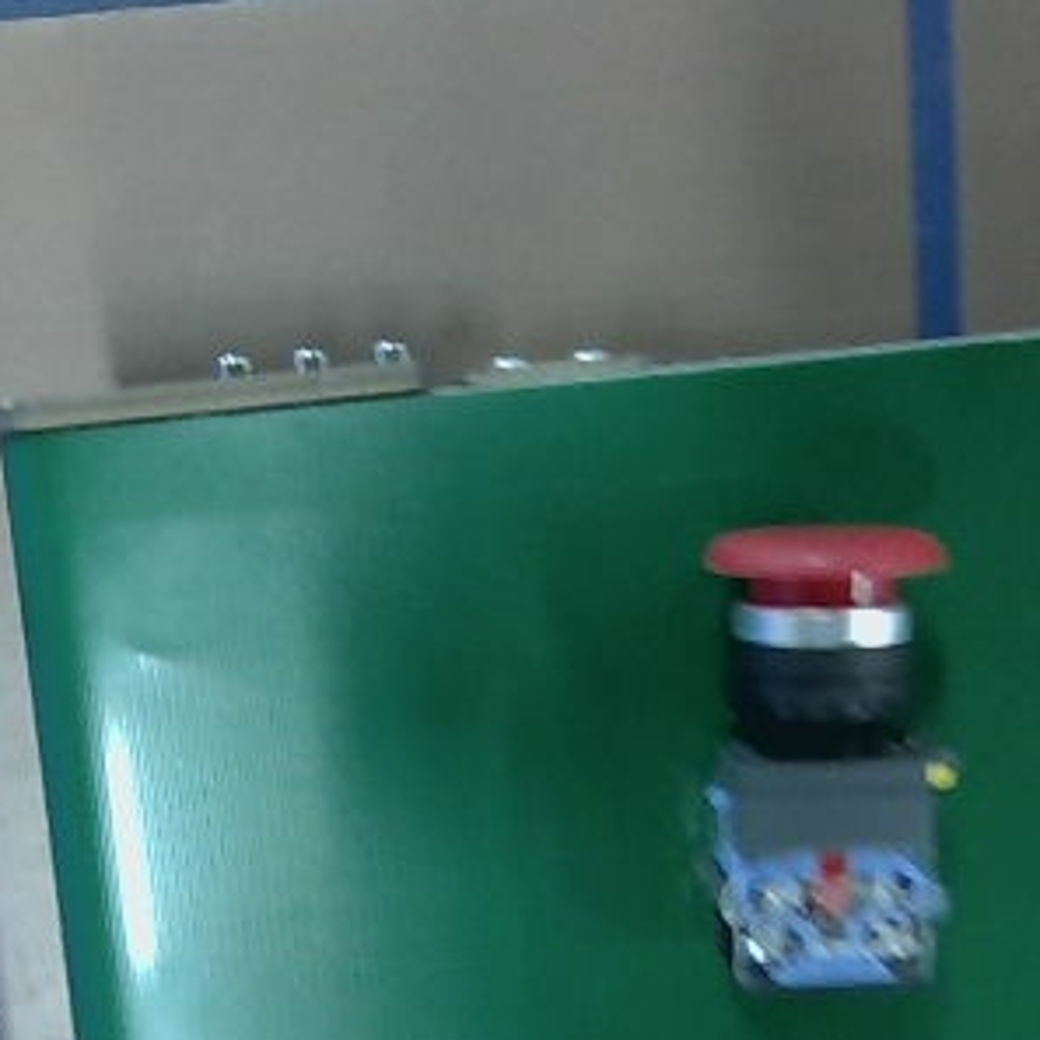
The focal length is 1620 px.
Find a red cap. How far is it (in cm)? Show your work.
Pixel: (789, 565)
Opposite edges: (709, 565), (947, 565)
Size in pixels = 947 − 709 = 238 px
Actual size ≈ 4.3 cm
Distance from the camera = focal length × actual size ÷ size in pixels = 1620 × 4.3 ÷ 238 = 29.3 cm
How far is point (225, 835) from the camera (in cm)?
30.2
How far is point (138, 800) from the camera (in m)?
0.301
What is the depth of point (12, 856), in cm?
37.2
